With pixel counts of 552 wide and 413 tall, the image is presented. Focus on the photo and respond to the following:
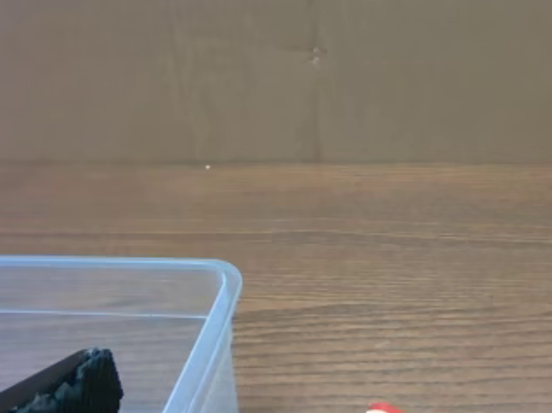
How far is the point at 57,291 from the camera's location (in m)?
0.326

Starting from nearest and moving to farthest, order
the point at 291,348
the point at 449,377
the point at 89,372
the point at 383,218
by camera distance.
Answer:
the point at 89,372 < the point at 449,377 < the point at 291,348 < the point at 383,218

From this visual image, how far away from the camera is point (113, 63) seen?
25.28 inches

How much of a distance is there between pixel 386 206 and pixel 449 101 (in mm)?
142

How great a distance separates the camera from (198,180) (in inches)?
25.00

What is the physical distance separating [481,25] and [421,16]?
62 mm

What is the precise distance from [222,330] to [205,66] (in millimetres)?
421

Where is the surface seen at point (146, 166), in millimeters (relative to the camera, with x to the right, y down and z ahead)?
(-146, -47, 685)

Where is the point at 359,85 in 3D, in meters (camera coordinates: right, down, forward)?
(0.090, -0.130, 0.592)

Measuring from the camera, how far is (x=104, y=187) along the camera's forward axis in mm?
645

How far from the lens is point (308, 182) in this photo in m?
0.602

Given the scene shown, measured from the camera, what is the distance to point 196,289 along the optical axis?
0.303 m

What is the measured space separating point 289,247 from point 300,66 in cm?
21.2

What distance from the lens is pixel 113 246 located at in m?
0.528

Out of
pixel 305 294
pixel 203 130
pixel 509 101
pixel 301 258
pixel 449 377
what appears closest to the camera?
pixel 449 377

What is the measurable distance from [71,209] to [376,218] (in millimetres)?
304

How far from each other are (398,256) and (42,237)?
1.065ft

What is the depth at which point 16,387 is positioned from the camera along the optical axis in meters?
0.085

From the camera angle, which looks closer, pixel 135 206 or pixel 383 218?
pixel 383 218

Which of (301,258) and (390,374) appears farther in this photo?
(301,258)

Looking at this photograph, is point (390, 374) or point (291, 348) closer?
point (390, 374)

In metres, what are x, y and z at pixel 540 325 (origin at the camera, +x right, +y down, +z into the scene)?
(0.181, 0.083, 0.364)

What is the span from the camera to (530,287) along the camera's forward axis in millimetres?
401
